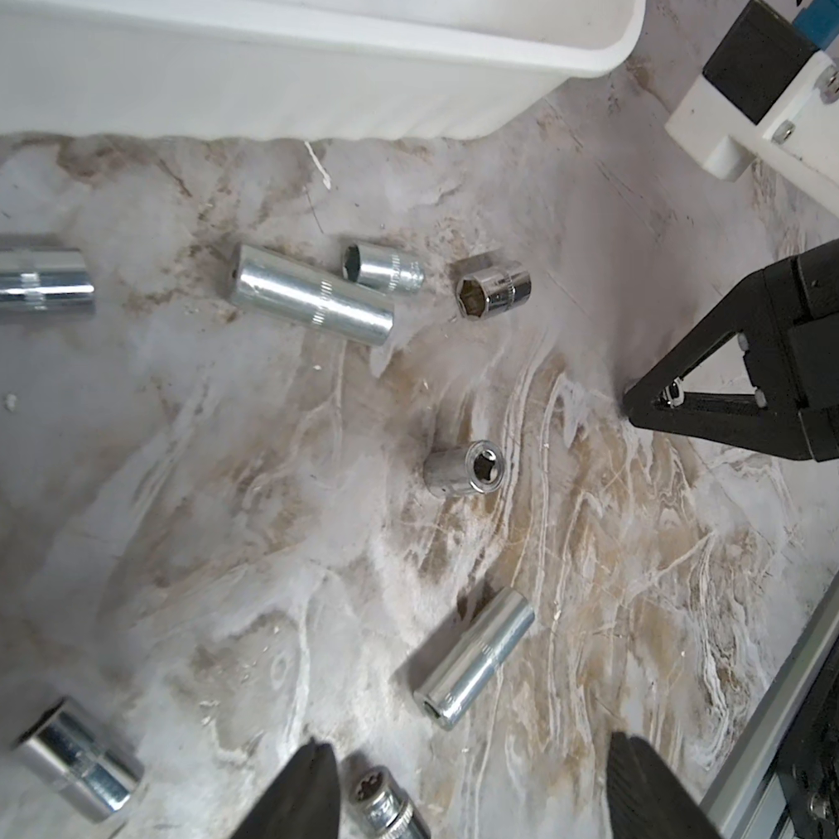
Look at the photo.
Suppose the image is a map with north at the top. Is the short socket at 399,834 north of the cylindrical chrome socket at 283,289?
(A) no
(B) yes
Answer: A
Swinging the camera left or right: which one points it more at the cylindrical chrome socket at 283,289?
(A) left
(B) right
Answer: A
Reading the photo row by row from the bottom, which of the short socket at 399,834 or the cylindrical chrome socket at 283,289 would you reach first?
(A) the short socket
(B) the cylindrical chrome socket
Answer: A
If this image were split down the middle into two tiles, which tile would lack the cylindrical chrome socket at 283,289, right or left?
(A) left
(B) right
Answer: B
